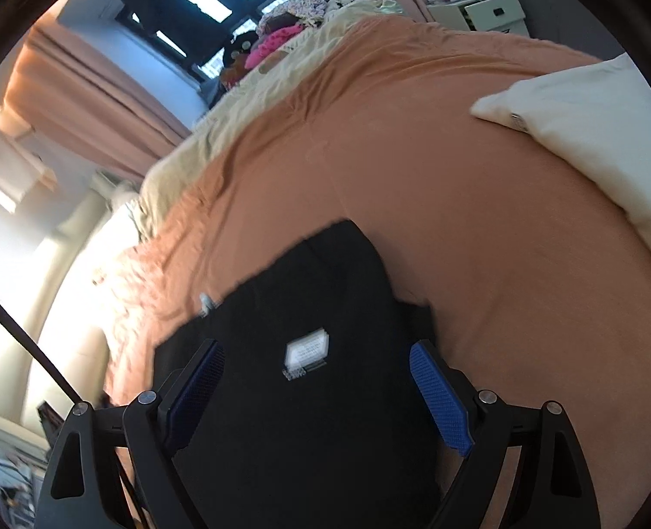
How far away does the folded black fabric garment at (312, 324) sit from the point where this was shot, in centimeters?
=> ~25.3 cm
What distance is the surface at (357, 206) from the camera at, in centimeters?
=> ~34.4 cm
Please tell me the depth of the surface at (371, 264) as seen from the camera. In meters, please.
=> ~0.256 m
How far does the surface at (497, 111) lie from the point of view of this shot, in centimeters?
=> ~23.3 cm
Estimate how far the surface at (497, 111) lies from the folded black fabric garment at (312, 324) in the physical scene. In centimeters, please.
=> ~31.9 cm
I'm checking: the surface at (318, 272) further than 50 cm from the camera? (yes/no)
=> no
